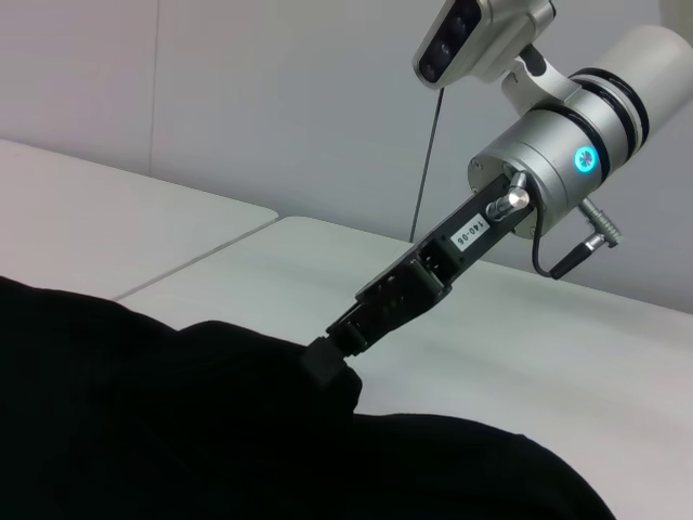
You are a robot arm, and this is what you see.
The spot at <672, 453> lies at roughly 44.3 centimetres from the camera.
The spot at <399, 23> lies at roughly 75.5 centimetres from the camera.
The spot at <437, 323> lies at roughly 58.7 centimetres from the camera.
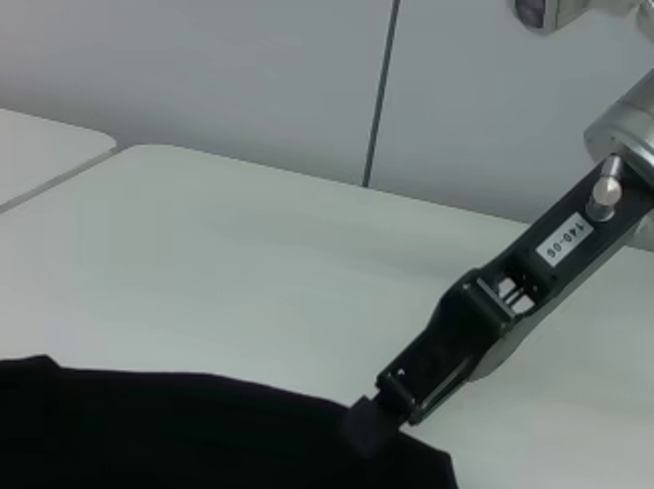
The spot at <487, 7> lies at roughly 77.6 centimetres from the camera.
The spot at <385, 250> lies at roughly 70.0 centimetres from the camera.
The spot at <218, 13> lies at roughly 81.5 centimetres from the camera.
